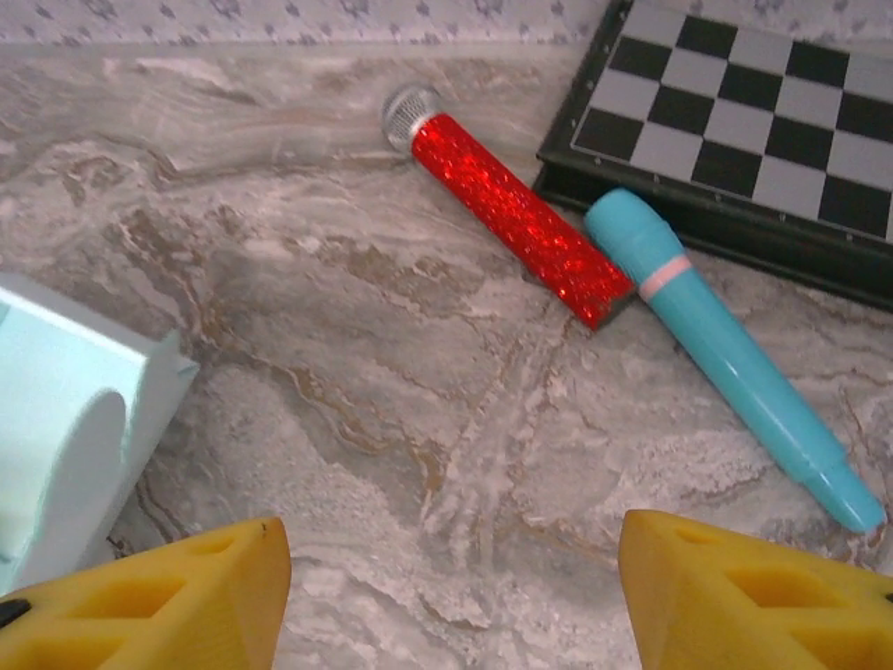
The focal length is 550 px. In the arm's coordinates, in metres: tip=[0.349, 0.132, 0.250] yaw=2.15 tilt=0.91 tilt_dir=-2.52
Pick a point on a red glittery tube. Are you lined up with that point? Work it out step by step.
Red glittery tube: pixel (568, 264)
Spot straight below the gripper: (480, 589)
Error right in the image ≈ 0.064 m
Error up in the image ≈ 0.180 m
Image right, in the arm's axes = (cos(yaw), sin(yaw)) = (cos(2.15), sin(2.15)) = (-0.547, 0.837)
Image up, in the arm's axes = (-sin(yaw), cos(yaw)) = (-0.837, -0.547)
Move = error right · image right + error up · image up = 0.064 · (-0.547, 0.837) + 0.180 · (-0.837, -0.547) = (-0.186, -0.045) m
Target = tip + move = (0.349, 0.132) + (-0.186, -0.045) = (0.163, 0.087) m
Distance to move = √((-0.186)² + (-0.045)²) = 0.191 m
Lined up (within 0.02 m)? 0.191 ≥ 0.02, so no
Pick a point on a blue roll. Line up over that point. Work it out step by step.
Blue roll: pixel (624, 226)
Spot straight below the gripper: (480, 589)
Error right in the image ≈ 0.101 m
Error up in the image ≈ 0.202 m
Image right, in the arm's axes = (cos(yaw), sin(yaw)) = (cos(2.15), sin(2.15)) = (-0.547, 0.837)
Image up, in the arm's axes = (-sin(yaw), cos(yaw)) = (-0.837, -0.547)
Move = error right · image right + error up · image up = 0.101 · (-0.547, 0.837) + 0.202 · (-0.837, -0.547) = (-0.224, -0.026) m
Target = tip + move = (0.349, 0.132) + (-0.224, -0.026) = (0.125, 0.106) m
Distance to move = √((-0.224)² + (-0.026)²) = 0.226 m
Lined up already (within 0.02 m)? 0.226 ≥ 0.02, so no
